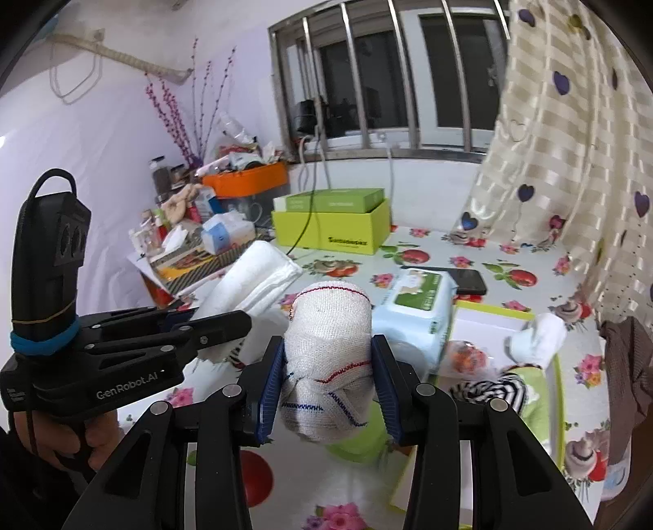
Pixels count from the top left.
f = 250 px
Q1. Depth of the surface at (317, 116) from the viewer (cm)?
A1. 65.1 cm.

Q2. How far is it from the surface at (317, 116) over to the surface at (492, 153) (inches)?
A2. 20.0 in.

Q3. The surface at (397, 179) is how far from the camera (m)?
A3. 0.611 m.

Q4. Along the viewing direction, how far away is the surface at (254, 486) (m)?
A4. 0.171 m.

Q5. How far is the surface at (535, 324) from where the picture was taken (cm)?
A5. 23.3 cm.

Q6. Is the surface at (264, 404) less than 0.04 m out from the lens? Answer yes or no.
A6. No.

